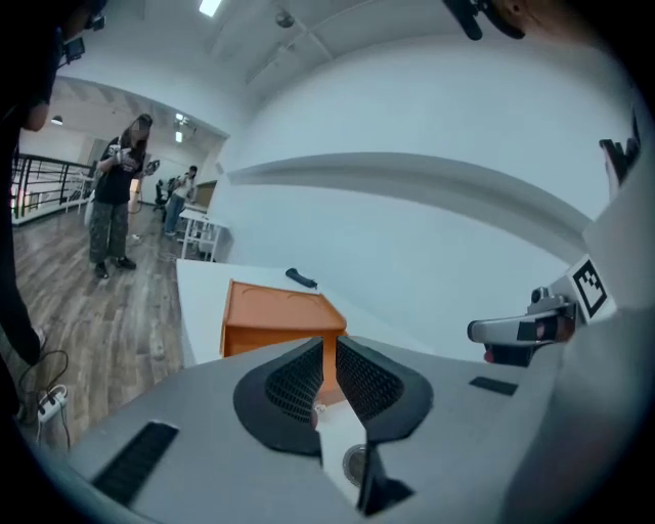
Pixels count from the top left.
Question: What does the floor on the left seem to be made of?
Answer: Wood or wood-look planks

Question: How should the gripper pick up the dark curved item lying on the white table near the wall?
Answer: Close the jaws gently around its middle and lift it straight up.

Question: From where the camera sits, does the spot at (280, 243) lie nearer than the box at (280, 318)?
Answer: No.

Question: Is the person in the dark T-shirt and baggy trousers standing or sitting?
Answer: Standing

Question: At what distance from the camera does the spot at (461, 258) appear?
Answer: 0.56 metres.

